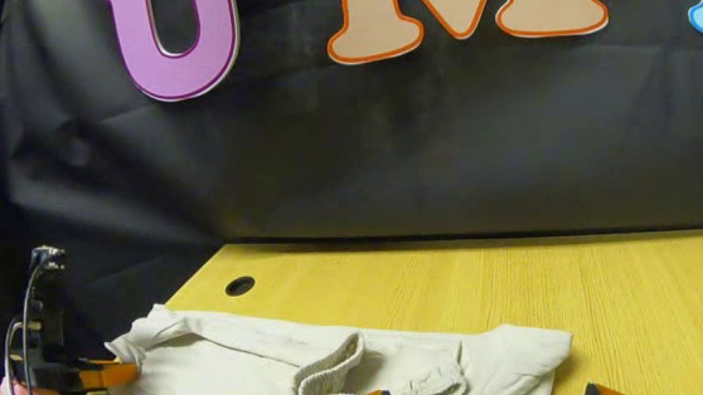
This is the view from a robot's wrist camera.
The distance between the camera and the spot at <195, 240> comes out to 726 mm.
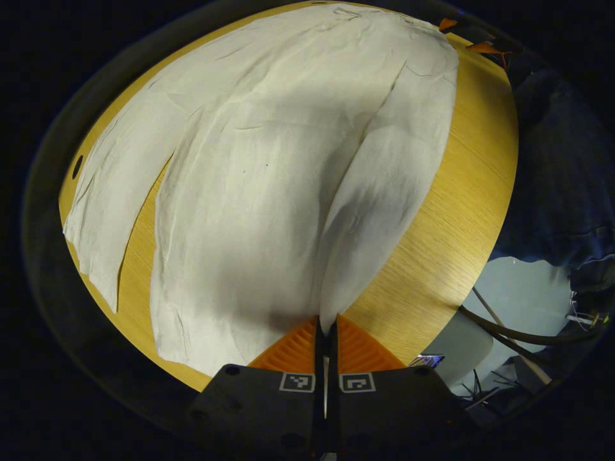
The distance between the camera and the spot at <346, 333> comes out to 106 mm.
